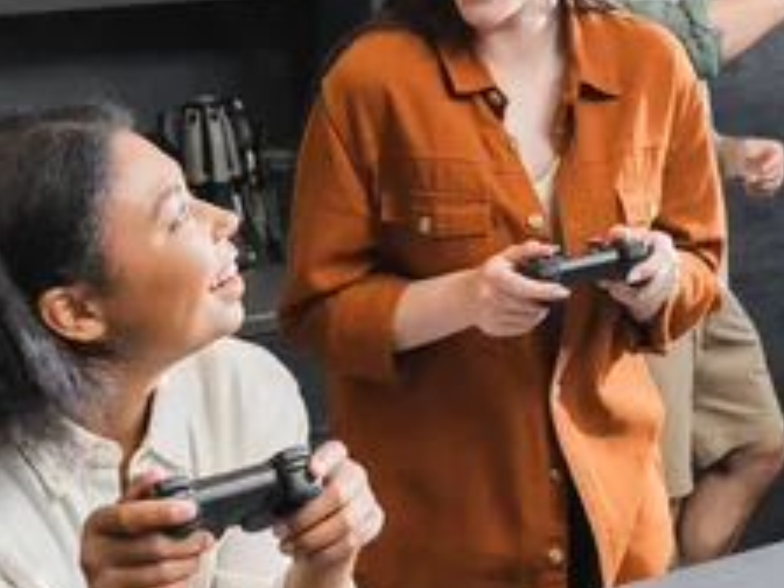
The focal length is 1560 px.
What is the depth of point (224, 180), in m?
3.234
